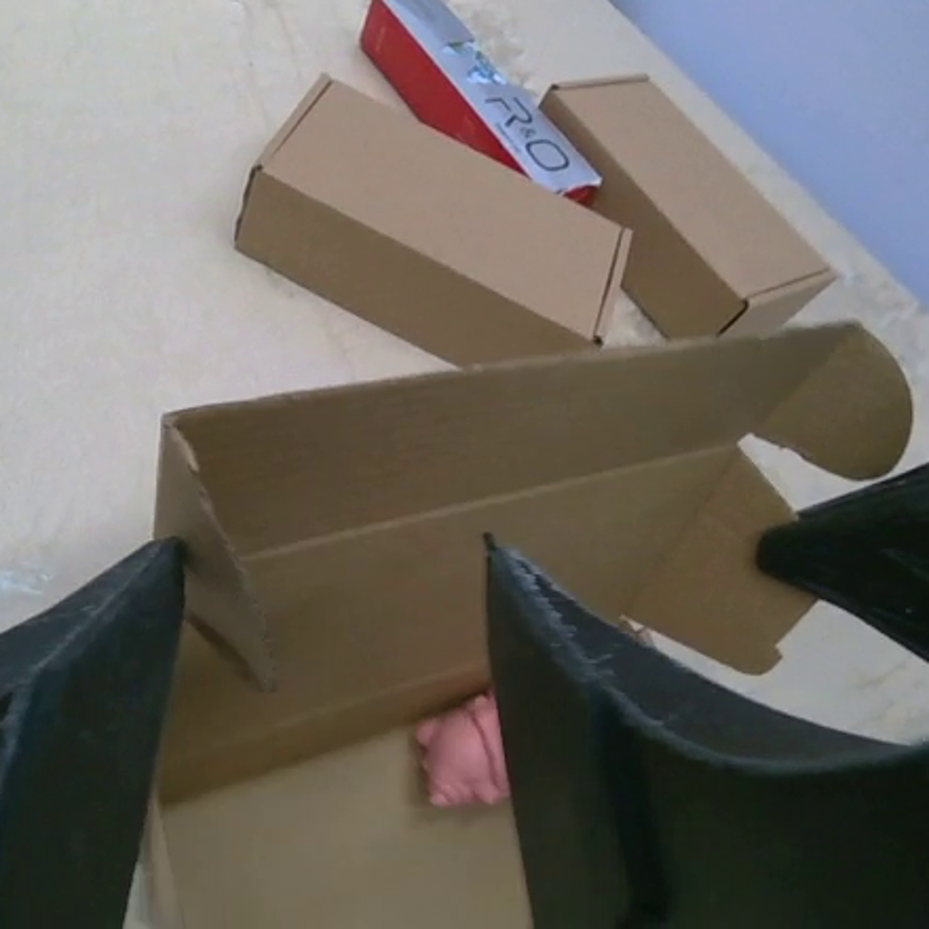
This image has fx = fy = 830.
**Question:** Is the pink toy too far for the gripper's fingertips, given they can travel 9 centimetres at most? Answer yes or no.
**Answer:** yes

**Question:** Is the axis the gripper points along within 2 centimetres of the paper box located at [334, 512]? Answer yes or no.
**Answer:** yes

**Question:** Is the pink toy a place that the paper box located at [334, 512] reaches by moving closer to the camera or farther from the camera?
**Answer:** farther

